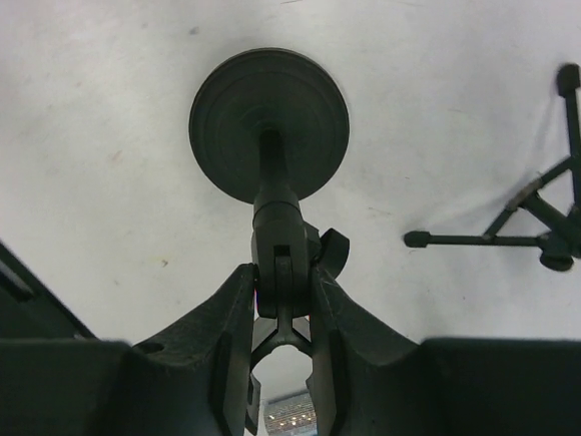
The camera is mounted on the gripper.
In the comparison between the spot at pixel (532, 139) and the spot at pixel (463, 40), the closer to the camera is the spot at pixel (463, 40).
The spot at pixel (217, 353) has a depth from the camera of 7 cm.
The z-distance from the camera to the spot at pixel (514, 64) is 29 cm.
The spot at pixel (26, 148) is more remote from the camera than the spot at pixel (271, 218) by 13 cm.
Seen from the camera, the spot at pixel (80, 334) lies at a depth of 39 cm.
